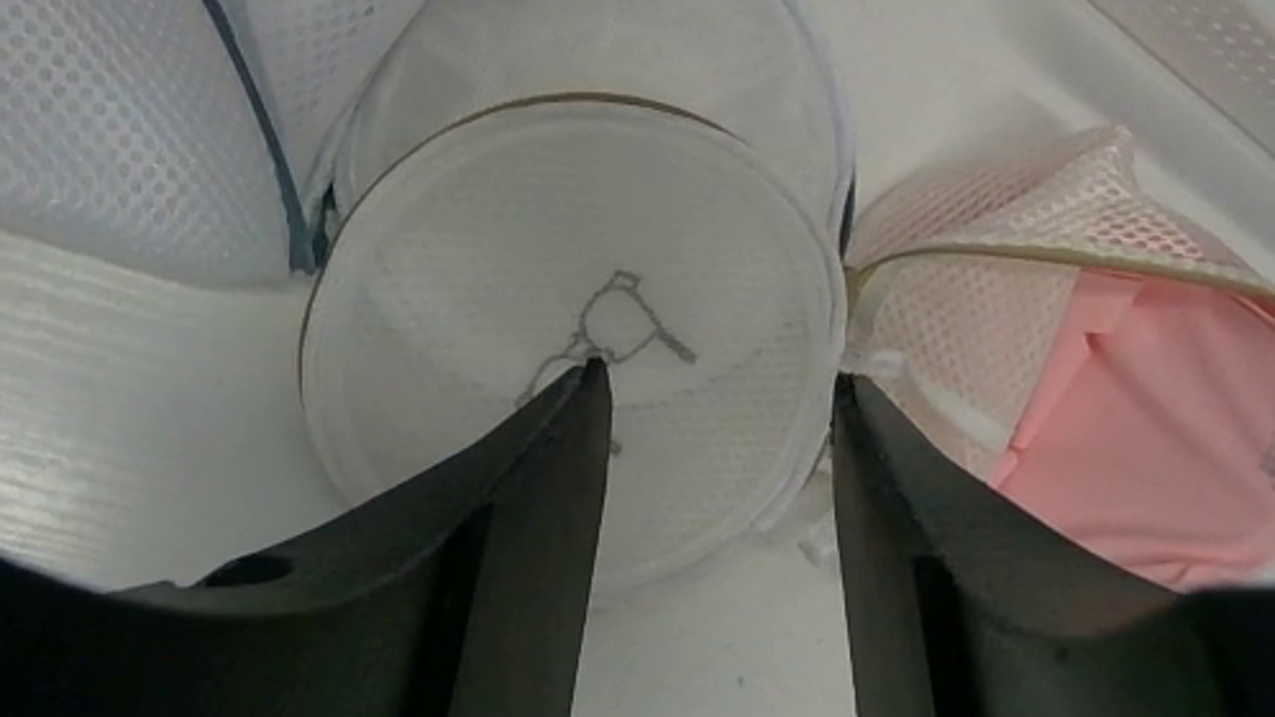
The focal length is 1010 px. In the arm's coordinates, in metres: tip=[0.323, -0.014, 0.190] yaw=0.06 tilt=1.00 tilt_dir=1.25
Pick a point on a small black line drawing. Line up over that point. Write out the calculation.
Small black line drawing: at (669, 341)
Where the gripper would land: (454, 336)
Error right in the image ≈ 0.067 m
Error up in the image ≈ -0.002 m
Image right, in the arm's axes = (cos(yaw), sin(yaw)) = (cos(0.06), sin(0.06)) = (0.998, 0.060)
Image up, in the arm's axes = (-sin(yaw), cos(yaw)) = (-0.060, 0.998)
Move = error right × image right + error up × image up = 0.067 × (0.998, 0.060) + (-0.002) × (-0.060, 0.998) = (0.067, 0.002) m
Goal = tip + move = (0.323, -0.014) + (0.067, 0.002) = (0.390, -0.012) m
Distance to move = √(0.067² + 0.002²) = 0.067 m
Already lined up (within 0.02 m)? 0.067 ≥ 0.02, so no
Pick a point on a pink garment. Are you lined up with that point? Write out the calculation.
Pink garment: at (1181, 431)
Where the gripper would land: (454, 336)
Error right in the image ≈ 0.226 m
Error up in the image ≈ -0.032 m
Image right, in the arm's axes = (cos(yaw), sin(yaw)) = (cos(0.06), sin(0.06)) = (0.998, 0.060)
Image up, in the arm's axes = (-sin(yaw), cos(yaw)) = (-0.060, 0.998)
Move = error right × image right + error up × image up = 0.226 × (0.998, 0.060) + (-0.032) × (-0.060, 0.998) = (0.227, -0.018) m
Goal = tip + move = (0.323, -0.014) + (0.227, -0.018) = (0.550, -0.032) m
Distance to move = √(0.227² + (-0.018)²) = 0.228 m
Lined up (within 0.02 m)? 0.228 ≥ 0.02, so no
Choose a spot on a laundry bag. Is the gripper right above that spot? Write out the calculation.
Laundry bag: at (1066, 336)
Where the gripper would land: (454, 336)
Error right in the image ≈ 0.201 m
Error up in the image ≈ 0.000 m
Image right, in the arm's axes = (cos(yaw), sin(yaw)) = (cos(0.06), sin(0.06)) = (0.998, 0.060)
Image up, in the arm's axes = (-sin(yaw), cos(yaw)) = (-0.060, 0.998)
Move = error right × image right + error up × image up = 0.201 × (0.998, 0.060) + 0.000 × (-0.060, 0.998) = (0.201, 0.012) m
Goal = tip + move = (0.323, -0.014) + (0.201, 0.012) = (0.524, -0.002) m
Distance to move = √(0.201² + 0.012²) = 0.201 m
Lined up (within 0.02 m)? 0.201 ≥ 0.02, so no
